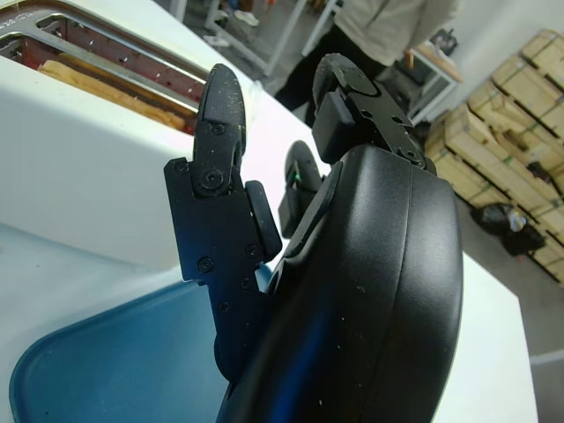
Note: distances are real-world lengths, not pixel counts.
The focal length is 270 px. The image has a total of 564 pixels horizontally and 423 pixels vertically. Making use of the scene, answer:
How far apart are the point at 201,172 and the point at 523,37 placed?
4.533 meters

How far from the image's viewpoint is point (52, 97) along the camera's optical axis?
140 mm

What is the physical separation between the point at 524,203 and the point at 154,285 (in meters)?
4.075

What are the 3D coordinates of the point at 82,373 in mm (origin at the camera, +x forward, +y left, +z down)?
(194, 142, 122)

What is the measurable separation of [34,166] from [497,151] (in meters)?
3.832

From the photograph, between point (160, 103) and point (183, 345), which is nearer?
point (160, 103)

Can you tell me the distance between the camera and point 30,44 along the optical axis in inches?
6.74

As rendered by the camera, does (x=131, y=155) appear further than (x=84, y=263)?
No

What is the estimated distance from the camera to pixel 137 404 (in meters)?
0.202

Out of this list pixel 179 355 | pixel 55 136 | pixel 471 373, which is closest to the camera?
pixel 55 136

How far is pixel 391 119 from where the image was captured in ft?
0.311

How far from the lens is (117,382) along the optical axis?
0.203m

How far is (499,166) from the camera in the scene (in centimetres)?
296.4

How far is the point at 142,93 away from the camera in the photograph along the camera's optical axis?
0.636 feet

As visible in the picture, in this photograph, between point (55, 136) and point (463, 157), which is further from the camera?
point (463, 157)

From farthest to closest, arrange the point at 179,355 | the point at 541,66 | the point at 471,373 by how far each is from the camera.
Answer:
the point at 541,66, the point at 471,373, the point at 179,355

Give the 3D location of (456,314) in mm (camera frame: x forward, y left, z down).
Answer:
(58, -40, 23)

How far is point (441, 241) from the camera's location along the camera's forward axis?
0.065 metres

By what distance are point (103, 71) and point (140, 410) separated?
0.825 ft

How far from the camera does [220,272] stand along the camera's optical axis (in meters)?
0.071

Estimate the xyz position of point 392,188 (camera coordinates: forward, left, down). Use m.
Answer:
(0.070, -0.031, -0.005)

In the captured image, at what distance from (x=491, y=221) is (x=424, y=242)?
3.784m

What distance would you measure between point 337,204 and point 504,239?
4008mm
